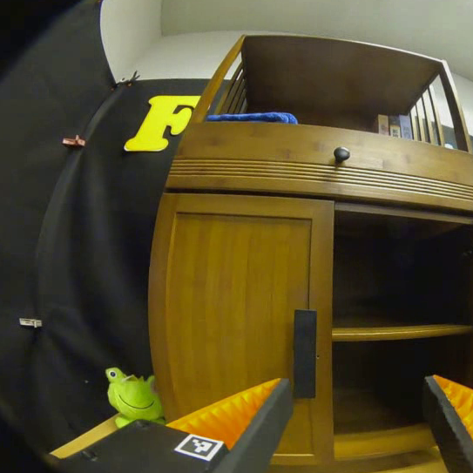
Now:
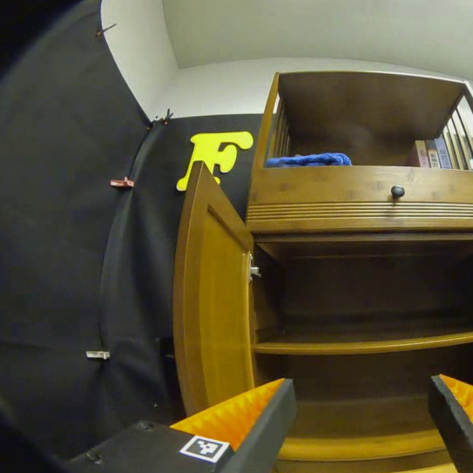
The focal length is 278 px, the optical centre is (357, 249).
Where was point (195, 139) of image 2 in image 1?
[153, 101]
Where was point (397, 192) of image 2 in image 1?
[341, 154]
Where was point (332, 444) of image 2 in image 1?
hidden
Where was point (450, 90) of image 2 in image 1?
[425, 67]
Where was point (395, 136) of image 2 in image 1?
[359, 110]
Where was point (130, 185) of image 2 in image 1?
[80, 144]
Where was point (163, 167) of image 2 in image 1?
[116, 127]
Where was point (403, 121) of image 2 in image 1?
[370, 95]
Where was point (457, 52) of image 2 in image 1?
[444, 44]
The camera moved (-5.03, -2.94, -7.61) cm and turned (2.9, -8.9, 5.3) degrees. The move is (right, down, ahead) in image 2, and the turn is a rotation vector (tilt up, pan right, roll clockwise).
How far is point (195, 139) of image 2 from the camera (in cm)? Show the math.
Match in image 1: (153, 101)
Lens distortion: too large to triangulate
Depth: about 98.2 cm
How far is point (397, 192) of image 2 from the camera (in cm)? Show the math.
Match in image 1: (341, 154)
Lens distortion: too large to triangulate
Depth: about 51.9 cm
